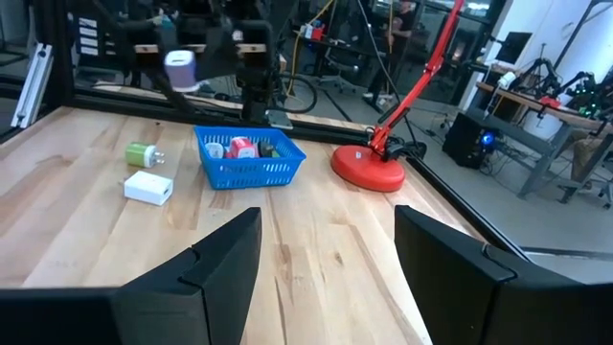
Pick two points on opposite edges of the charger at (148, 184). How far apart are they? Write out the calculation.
Physical size ~ 3.7 cm
Edge pixels: (144, 202), (151, 174)
Size in pixels = sqrt((151 - 144)**2 + (202 - 174)**2) = 29 px
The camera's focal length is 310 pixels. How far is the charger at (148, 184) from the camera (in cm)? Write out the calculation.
Distance from the camera = focal length * physical size / size in pixels = 310 * 3.7 / 29 = 39.6 cm
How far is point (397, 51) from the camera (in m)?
4.689
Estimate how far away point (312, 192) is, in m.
0.514
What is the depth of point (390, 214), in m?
0.509
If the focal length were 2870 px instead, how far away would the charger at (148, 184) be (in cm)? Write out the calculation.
Distance from the camera = focal length * physical size / size in pixels = 2870 * 3.7 / 29 = 366.2 cm
